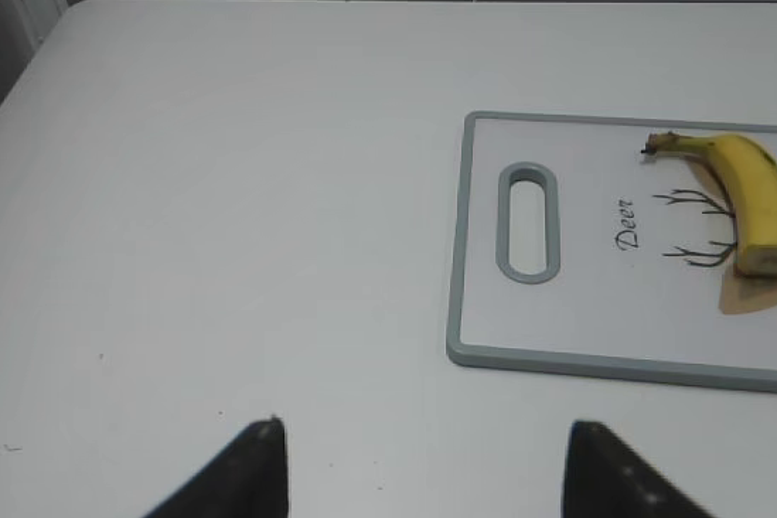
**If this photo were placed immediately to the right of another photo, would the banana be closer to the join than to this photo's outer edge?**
No

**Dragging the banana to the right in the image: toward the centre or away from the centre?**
Away from the centre

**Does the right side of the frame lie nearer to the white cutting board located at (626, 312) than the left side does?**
Yes

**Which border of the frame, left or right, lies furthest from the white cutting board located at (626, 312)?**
Left

